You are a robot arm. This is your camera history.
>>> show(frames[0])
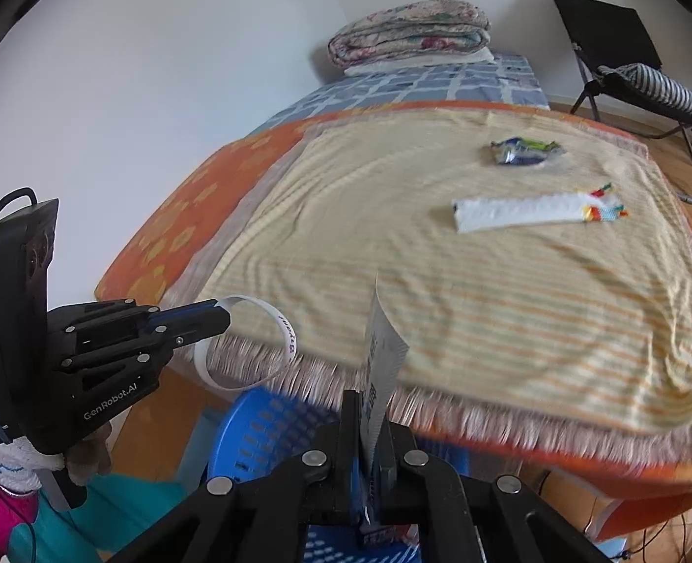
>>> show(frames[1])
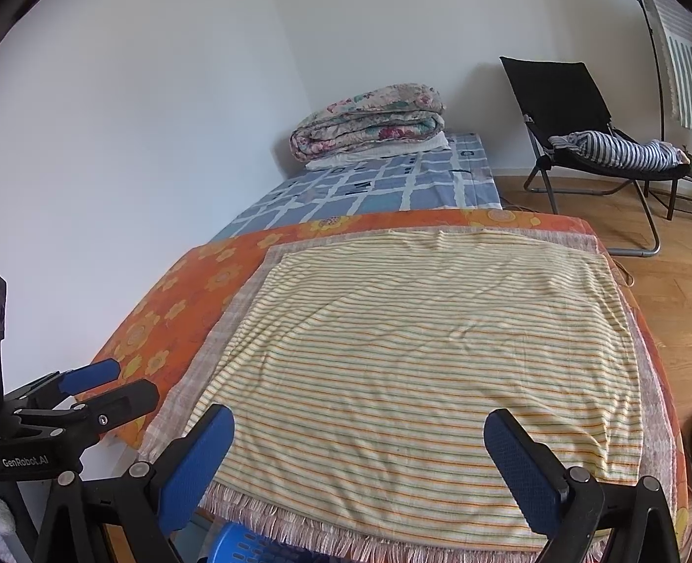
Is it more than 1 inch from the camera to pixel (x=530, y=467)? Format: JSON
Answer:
{"answer": true}
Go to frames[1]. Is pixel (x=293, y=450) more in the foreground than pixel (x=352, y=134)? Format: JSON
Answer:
{"answer": true}
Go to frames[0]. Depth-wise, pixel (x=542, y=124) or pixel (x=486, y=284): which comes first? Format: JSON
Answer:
{"answer": "pixel (x=486, y=284)"}
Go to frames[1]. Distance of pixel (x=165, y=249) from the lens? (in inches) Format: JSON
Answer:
{"answer_in": 35.9}
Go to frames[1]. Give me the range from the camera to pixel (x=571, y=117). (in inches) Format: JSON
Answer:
{"answer_in": 39.6}
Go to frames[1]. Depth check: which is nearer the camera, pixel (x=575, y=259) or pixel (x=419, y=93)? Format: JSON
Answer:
{"answer": "pixel (x=575, y=259)"}
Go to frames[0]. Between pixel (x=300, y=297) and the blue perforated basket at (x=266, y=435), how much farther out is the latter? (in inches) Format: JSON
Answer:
{"answer_in": 1.9}
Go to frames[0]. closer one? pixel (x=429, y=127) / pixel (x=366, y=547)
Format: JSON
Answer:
{"answer": "pixel (x=366, y=547)"}
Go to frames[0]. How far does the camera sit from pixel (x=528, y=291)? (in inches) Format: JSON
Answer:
{"answer_in": 8.1}
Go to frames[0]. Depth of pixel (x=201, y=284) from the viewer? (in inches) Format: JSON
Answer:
{"answer_in": 13.8}
